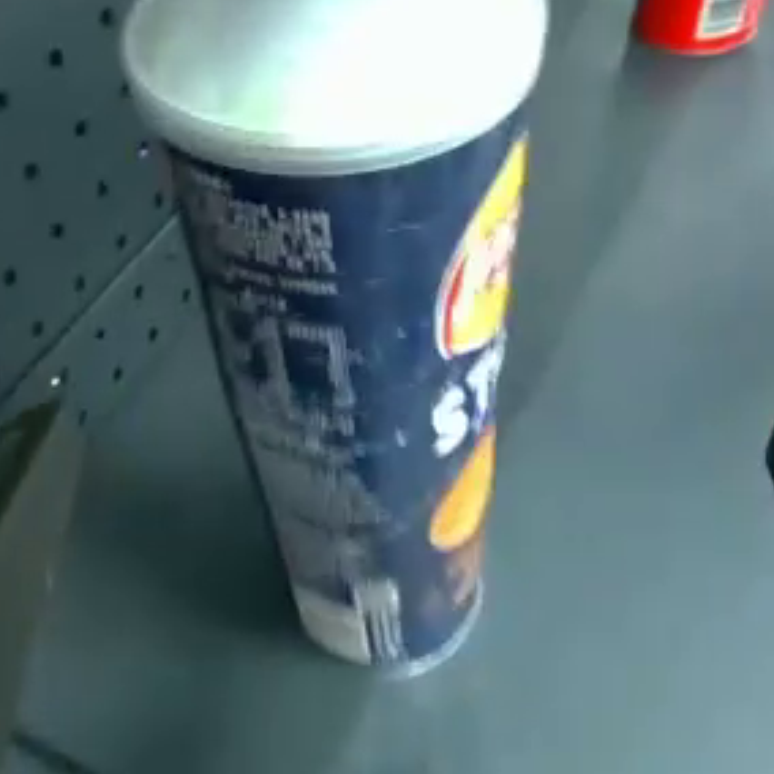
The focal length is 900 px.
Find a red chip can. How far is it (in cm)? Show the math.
Location: (701, 23)
Endpoints: (636, 10), (759, 10)
Apparent size = 759 - 636 = 123 px
Real size: about 6.4 cm
Depth = focal length * real size / apparent size = 900 * 6.4 / 123 = 46.8 cm
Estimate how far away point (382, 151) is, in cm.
13.5
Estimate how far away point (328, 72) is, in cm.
13.8
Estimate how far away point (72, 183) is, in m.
0.321
